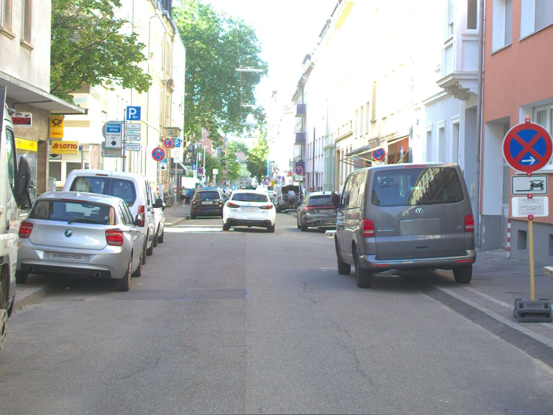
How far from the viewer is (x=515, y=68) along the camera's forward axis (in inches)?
1027

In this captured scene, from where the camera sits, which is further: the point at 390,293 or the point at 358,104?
the point at 358,104

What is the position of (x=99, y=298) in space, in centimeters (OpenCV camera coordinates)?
(-252, 128, 1688)

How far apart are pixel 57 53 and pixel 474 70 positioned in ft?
42.7

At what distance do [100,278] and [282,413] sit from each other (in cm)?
984

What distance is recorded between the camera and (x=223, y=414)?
8.04m

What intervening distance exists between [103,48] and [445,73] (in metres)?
13.7

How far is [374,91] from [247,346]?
4755cm

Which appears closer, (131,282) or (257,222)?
(131,282)

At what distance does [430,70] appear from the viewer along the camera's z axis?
133 ft

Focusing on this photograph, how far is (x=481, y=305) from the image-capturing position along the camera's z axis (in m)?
15.9

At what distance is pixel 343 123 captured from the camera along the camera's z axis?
261ft

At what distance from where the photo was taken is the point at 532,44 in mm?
24521

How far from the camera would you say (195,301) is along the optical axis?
1641 centimetres

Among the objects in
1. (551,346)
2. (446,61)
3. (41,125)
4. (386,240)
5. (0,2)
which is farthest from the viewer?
(446,61)

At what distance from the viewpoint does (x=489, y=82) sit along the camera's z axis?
29.0m

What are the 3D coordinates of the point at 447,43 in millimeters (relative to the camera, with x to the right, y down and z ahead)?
(5244, -4993, 36211)

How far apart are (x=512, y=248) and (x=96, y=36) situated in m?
17.0

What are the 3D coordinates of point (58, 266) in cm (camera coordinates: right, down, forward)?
(-311, 84, 1695)

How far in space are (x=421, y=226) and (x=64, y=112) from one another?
67.0 ft

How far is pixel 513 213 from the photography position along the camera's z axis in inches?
1108

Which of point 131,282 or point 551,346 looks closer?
point 551,346

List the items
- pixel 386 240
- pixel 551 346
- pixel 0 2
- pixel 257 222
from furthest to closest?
1. pixel 257 222
2. pixel 0 2
3. pixel 386 240
4. pixel 551 346
